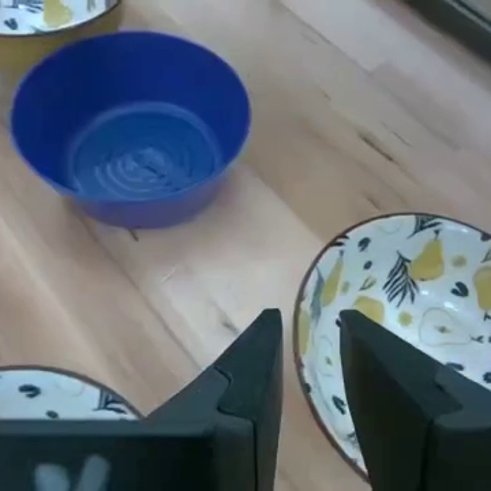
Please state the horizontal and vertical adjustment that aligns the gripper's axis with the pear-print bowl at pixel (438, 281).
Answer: You'd move 7.1 centimetres right and 3.6 centimetres down.
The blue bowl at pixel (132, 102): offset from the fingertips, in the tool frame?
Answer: It's 9.5 centimetres left, 4.3 centimetres up and 18.9 centimetres forward.
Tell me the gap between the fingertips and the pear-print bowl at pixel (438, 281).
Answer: About 12.8 centimetres.
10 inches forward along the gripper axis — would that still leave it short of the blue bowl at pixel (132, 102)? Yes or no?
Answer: No.
